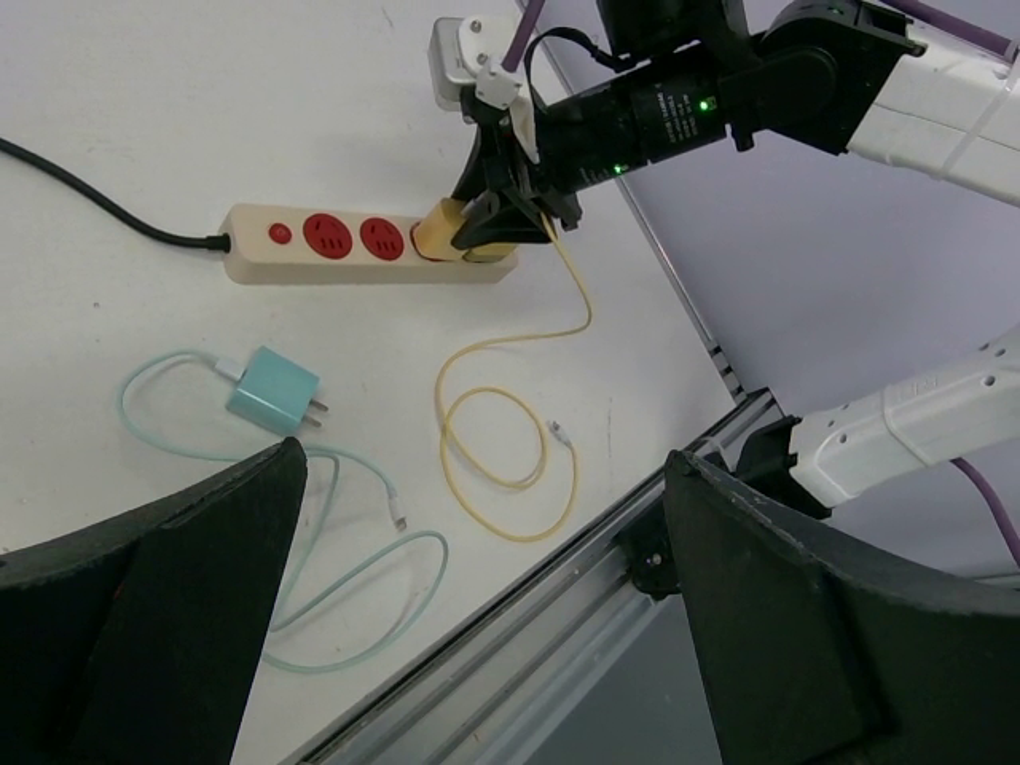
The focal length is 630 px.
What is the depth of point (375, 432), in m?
0.447
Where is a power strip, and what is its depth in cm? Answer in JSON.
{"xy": [281, 246], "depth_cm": 42.0}
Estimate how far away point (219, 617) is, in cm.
10.7
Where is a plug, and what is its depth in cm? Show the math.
Location: (274, 394)
Edges: (215, 364), (310, 409)
Apparent span = √((310 − 215)² + (409 − 364)²) = 105 px
Real span ≈ 6.8 cm
Distance = focal length × real span ÷ apparent span = 630 × 6.8 ÷ 105 = 40.8 cm
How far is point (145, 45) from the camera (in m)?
0.443
